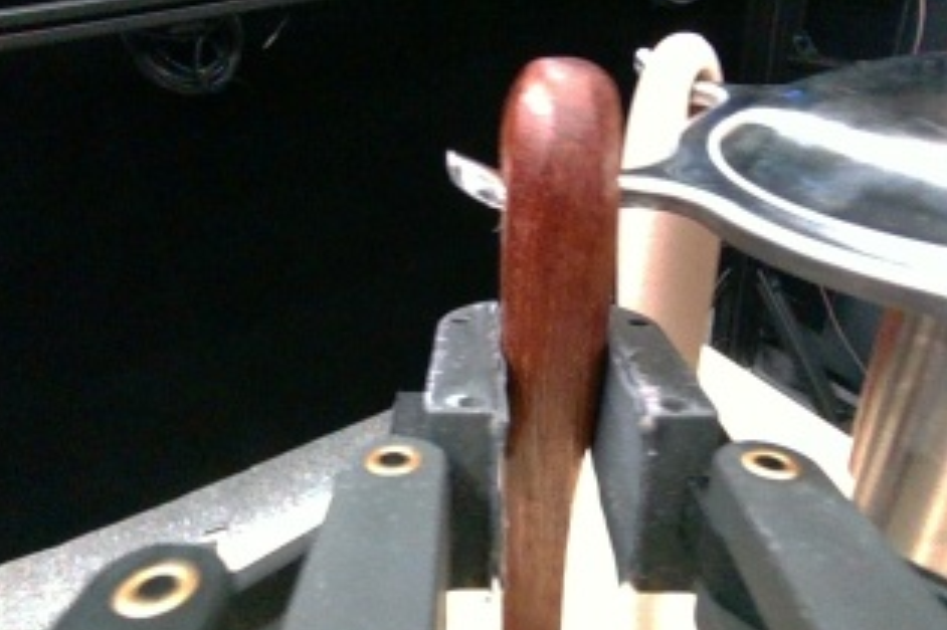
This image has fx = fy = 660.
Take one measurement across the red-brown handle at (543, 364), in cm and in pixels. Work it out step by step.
True size ≈ 1.2 cm
Opposite edges: (508, 364), (601, 364)
Size in pixels = 601 − 508 = 93 px
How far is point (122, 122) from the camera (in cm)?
84.8
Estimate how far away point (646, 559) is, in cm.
7.8
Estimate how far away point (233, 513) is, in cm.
110.0
